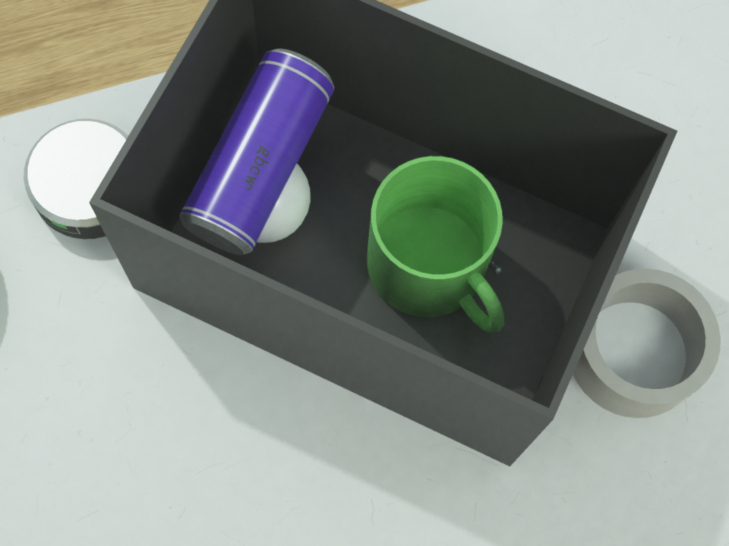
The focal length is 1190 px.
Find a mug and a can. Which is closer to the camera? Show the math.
Mug: pixel (436, 238), depth ≈ 87.5 cm
Can: pixel (257, 152), depth ≈ 77.3 cm
Compare the depths: 77.3 < 87.5
Closer: can
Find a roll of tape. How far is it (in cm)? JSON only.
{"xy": [691, 331], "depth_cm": 84.7}
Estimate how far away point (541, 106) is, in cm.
77.2
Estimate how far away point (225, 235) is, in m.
0.77
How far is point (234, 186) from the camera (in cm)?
76.7
